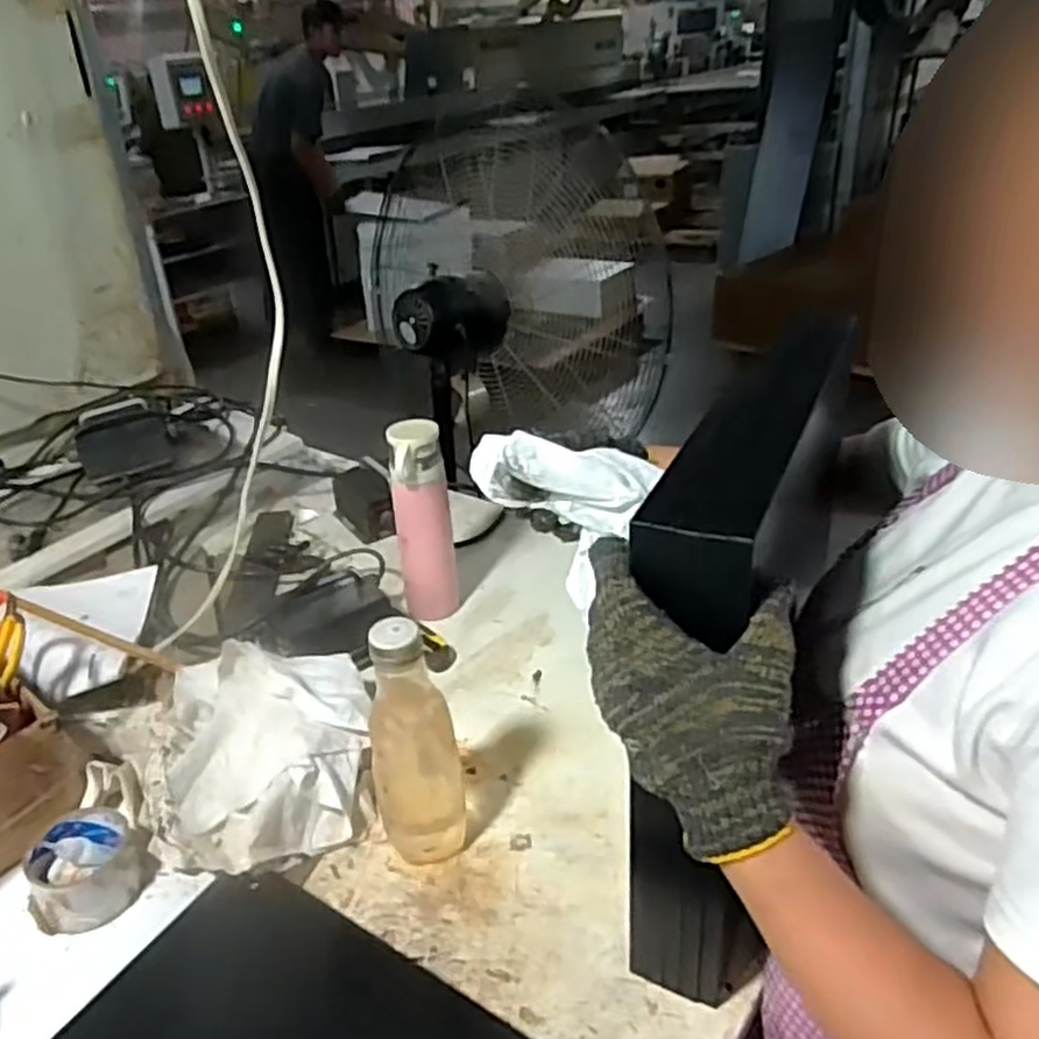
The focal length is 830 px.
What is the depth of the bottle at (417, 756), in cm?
65.8
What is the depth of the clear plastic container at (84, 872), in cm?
70.8
